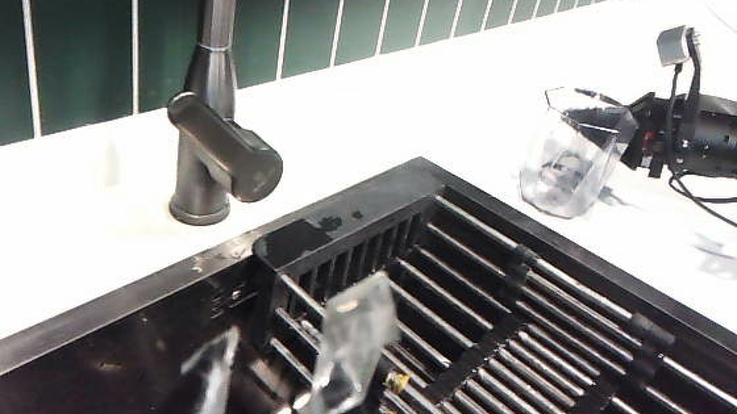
Prompt: Quick check: fingertips to the faucet seen at (224, 158), along the approach axis, how far (mm)?
Response: Looking down the gripper's axis, the fingertips are behind the faucet seen at (224, 158) by 251 millimetres.

Prompt: What lateral offset separates the faucet seen at (224, 158) from the gripper's fingertips (mm)?
Response: The TCP must translate sideways to align with the faucet seen at (224, 158), by 57 millimetres to the left.

